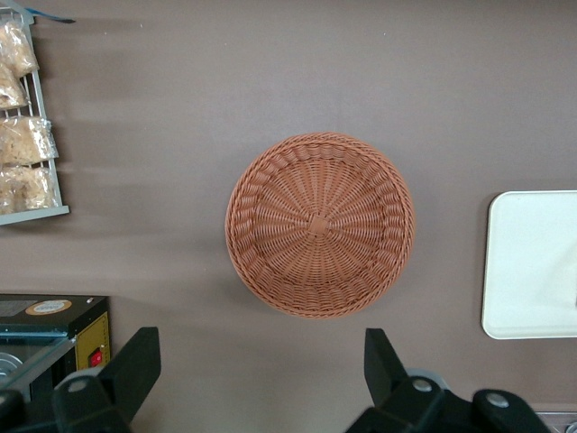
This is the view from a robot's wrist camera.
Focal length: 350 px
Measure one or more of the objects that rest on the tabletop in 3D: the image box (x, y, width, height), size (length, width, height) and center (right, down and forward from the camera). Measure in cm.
- round wicker basket: [225, 133, 190, 185], [28.4, 28.2, 5.8], [4.9, 1.7, 56.8] cm

